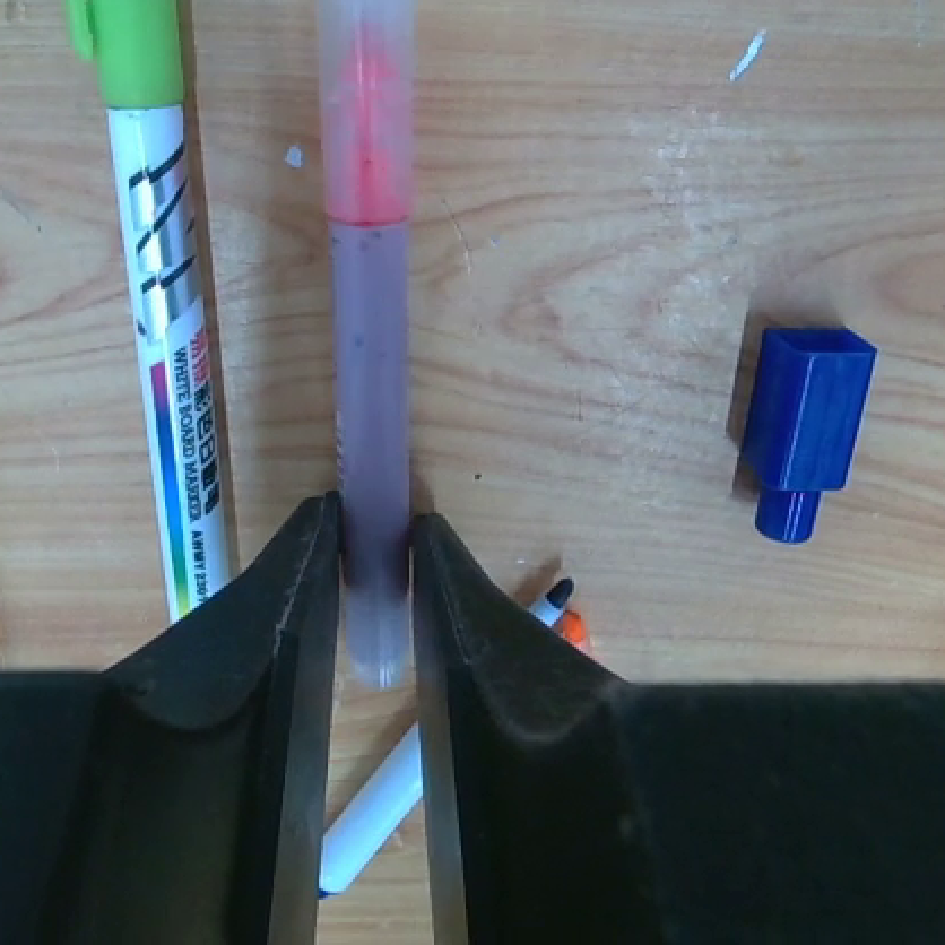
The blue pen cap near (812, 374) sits 0.127 meters from the camera.
